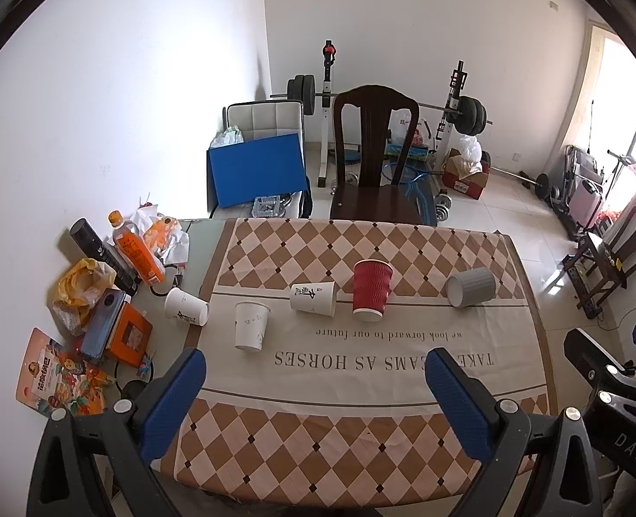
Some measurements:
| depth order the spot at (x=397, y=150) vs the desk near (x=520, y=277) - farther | The spot at (x=397, y=150). |
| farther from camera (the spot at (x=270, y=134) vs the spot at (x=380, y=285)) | The spot at (x=270, y=134). |
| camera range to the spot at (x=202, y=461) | 36.2cm. |
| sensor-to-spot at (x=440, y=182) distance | 211.8cm. |
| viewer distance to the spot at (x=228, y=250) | 68.7cm. |
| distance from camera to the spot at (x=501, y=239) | 72.0cm. |
